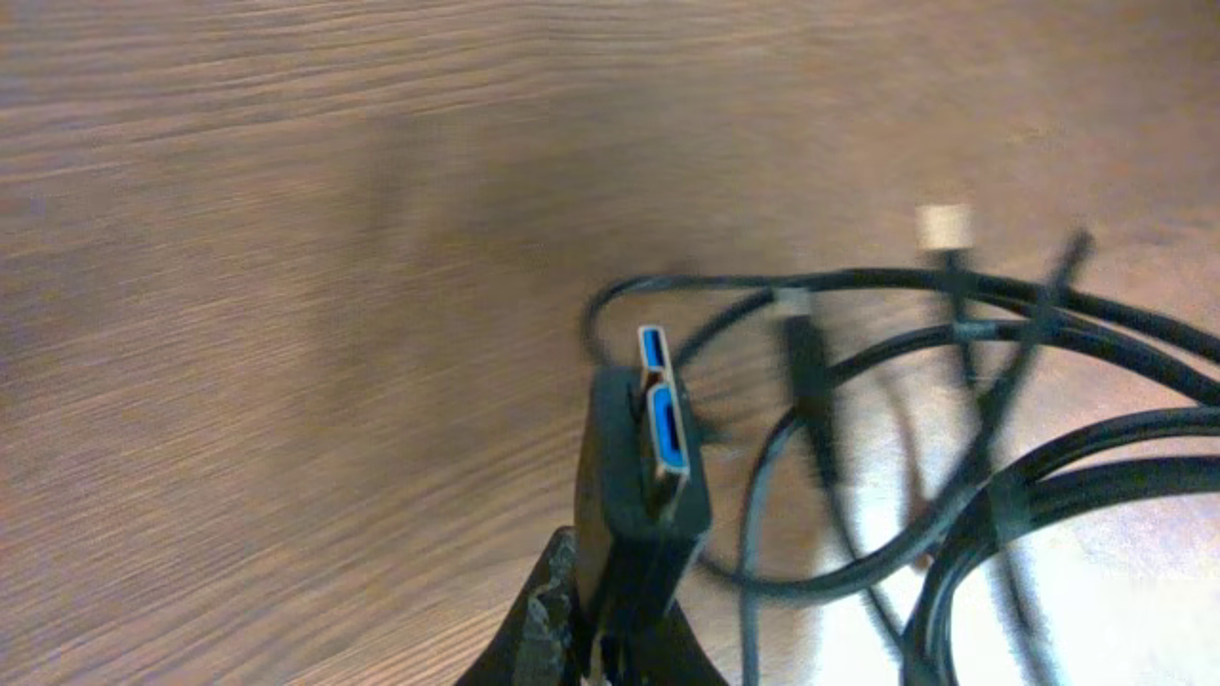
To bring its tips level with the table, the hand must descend 13.2 centimeters.
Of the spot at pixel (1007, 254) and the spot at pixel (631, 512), the spot at pixel (1007, 254) is lower.
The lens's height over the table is 22.7 centimeters.
